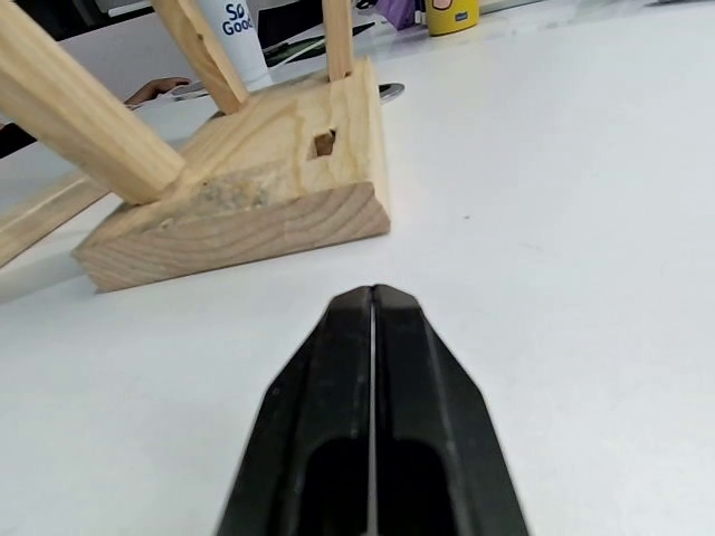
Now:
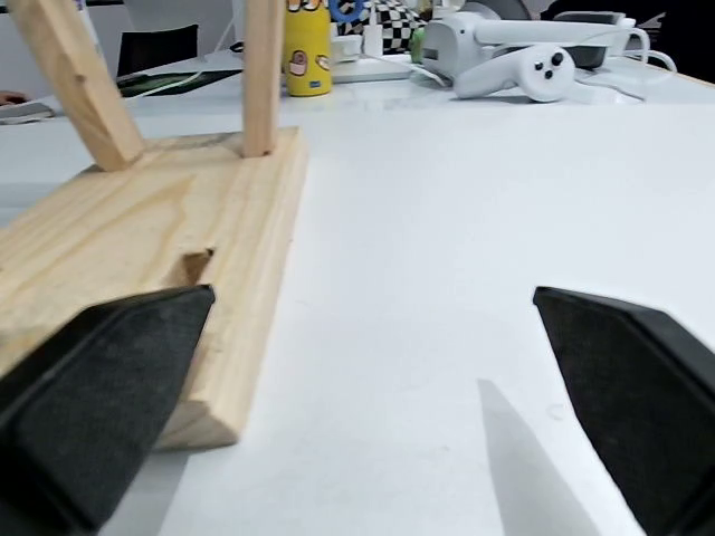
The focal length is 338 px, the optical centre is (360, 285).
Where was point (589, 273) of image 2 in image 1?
out of view
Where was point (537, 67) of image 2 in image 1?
out of view
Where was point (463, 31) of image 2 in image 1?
out of view
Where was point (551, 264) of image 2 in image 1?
out of view
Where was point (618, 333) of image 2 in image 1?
on the gripper
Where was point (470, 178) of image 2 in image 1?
out of view
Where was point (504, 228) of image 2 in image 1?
out of view
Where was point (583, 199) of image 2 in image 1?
out of view
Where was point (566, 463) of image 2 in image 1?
out of view
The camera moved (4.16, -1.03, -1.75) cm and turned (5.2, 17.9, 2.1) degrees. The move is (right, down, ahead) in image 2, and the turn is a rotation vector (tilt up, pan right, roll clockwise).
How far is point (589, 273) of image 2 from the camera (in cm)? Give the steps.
Match in image 1: out of view, so can't triangulate
Depth ≈ 15.1 cm
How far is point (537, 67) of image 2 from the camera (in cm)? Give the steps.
Match in image 1: out of view, so can't triangulate
Depth ≈ 38.0 cm
